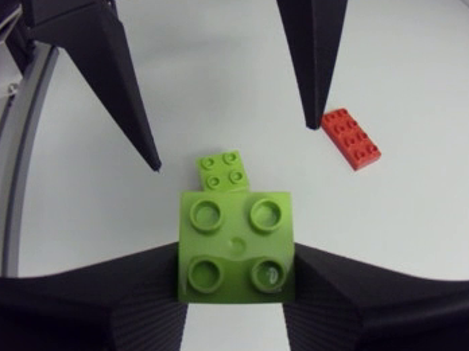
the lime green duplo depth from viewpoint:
0.082 metres.
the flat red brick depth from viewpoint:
0.268 metres.
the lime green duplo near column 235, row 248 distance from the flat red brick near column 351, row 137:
0.218 metres.
